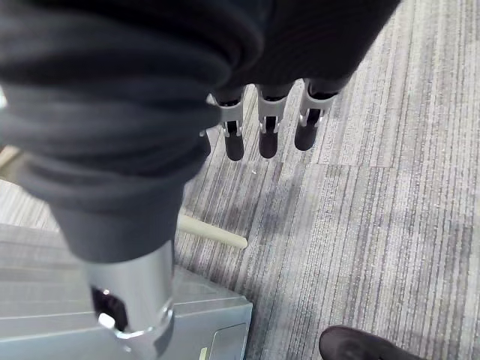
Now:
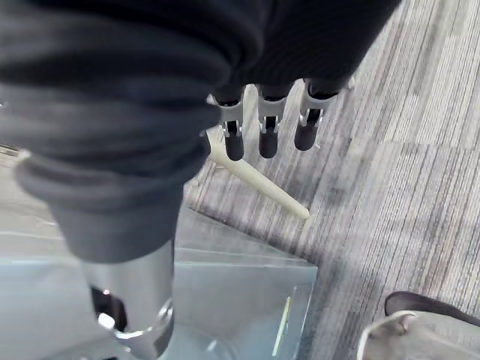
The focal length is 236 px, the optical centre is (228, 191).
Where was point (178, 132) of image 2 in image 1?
on the gripper
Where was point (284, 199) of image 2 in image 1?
[208, 232]
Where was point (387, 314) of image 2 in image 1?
[322, 353]
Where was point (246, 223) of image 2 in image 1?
[190, 257]
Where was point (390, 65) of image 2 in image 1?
hidden
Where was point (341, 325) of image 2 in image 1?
out of view
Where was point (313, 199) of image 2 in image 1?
[250, 227]
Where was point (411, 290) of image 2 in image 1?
[345, 324]
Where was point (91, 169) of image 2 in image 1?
on the gripper
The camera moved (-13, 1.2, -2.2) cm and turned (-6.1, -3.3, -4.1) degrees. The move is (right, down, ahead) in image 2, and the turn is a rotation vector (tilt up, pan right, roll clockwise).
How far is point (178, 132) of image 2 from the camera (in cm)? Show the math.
Match in image 1: it moves with the camera, so can't triangulate
Estimated depth ≈ 5.4 cm
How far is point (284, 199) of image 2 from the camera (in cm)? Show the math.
Match in image 1: (208, 232)
Lens distortion: small
Without the rotation = (208, 232) rotated by (6.1, 3.3, 4.1) degrees = (220, 205)
Shift in x = 220 - 284 = -64 px
Pixels from centre = 220 - 228 = -8 px
Depth = (focal length * move right - pixels from centre * move ahead) / shift = (236 * (-13) - (-8) * (-2.2)) / (-64) = (-3068 - 17.6) / (-64) = -3085.6 / (-64) = 48.2 cm
